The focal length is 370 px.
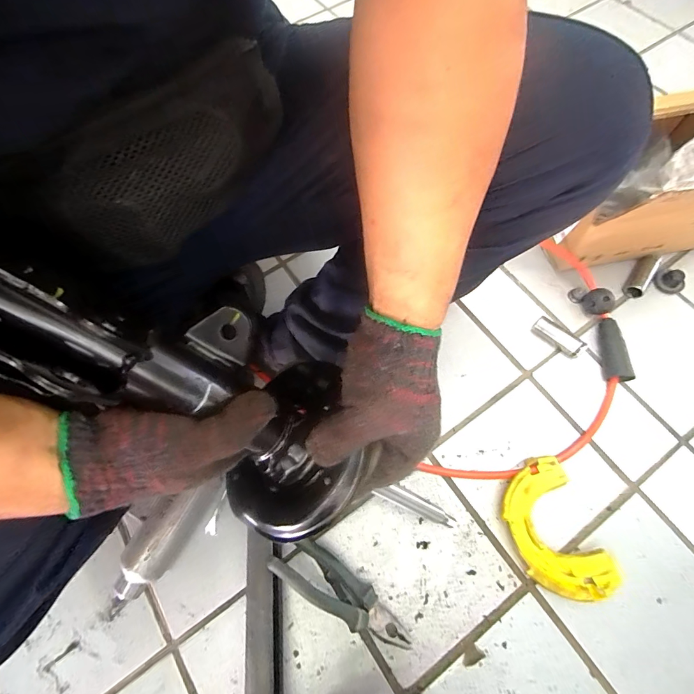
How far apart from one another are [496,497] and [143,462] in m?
0.489

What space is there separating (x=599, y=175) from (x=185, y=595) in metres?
0.658

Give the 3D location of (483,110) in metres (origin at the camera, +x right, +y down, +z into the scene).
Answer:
(0.077, -0.134, 0.210)

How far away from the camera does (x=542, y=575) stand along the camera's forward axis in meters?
0.492

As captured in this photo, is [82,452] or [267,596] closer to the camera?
[82,452]

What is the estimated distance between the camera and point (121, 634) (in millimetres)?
500

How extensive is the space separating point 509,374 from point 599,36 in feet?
1.497

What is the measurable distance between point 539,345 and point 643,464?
0.805ft

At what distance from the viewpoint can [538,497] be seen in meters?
0.537

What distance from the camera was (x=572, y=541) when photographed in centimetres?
52.1

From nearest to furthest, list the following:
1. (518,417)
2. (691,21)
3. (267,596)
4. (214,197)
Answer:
(214,197) → (267,596) → (518,417) → (691,21)

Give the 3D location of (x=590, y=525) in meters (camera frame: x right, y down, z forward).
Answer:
(0.349, 0.257, 0.532)

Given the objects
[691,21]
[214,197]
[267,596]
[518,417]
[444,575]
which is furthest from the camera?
[691,21]

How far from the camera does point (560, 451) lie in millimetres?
564

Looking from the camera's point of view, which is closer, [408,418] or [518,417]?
[408,418]

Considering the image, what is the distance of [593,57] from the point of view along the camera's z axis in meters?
0.270

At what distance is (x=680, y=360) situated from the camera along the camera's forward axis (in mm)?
662

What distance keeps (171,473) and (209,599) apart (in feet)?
1.219

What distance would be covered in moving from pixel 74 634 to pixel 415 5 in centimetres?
75.9

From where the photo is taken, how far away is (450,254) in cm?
24.8

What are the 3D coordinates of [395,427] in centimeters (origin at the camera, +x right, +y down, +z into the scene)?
(3.5, 5.9, 26.9)

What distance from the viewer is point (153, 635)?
0.497 m

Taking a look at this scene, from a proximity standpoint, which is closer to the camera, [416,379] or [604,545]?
[416,379]
